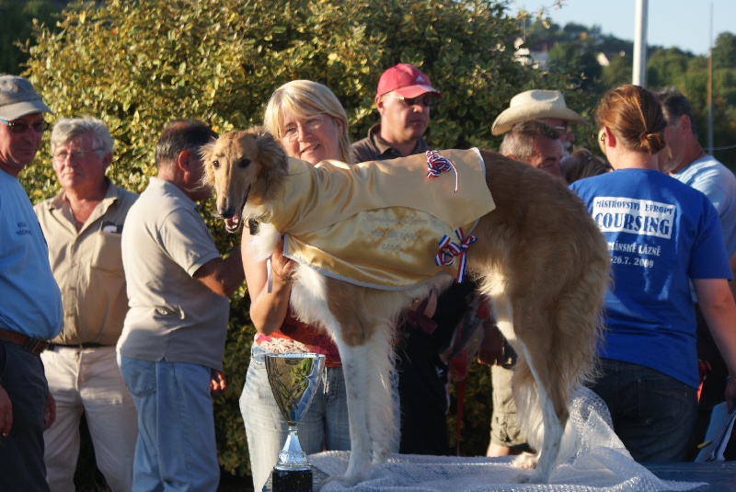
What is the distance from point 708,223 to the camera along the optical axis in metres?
4.04

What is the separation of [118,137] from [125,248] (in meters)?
1.91

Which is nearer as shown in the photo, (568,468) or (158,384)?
(568,468)

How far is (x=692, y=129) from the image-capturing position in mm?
5562

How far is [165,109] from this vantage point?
637 centimetres

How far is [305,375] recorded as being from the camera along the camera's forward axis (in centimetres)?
317

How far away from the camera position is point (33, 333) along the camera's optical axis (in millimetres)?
4301

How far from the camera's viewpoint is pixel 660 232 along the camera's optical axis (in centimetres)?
397

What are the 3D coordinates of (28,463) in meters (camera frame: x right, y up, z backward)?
(-1.58, -1.01, -4.24)

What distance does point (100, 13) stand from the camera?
710 cm

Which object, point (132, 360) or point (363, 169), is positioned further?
point (132, 360)

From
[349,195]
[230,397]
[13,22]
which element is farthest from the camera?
[13,22]

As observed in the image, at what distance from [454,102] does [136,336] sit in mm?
2875

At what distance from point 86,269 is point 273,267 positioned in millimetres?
2540

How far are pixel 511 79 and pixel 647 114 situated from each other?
2.96 m

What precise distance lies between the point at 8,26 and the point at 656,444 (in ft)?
58.2

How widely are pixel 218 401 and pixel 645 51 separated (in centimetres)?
680

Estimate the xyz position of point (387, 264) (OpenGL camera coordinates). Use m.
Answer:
(0.08, -0.07, -3.54)

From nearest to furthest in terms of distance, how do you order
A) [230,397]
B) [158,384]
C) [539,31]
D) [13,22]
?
[158,384]
[230,397]
[539,31]
[13,22]

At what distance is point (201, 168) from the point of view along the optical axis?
466cm

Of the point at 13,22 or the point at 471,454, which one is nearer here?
the point at 471,454

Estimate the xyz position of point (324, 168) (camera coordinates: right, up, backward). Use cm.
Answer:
(-17, 30, -358)

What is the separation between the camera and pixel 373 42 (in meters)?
6.34
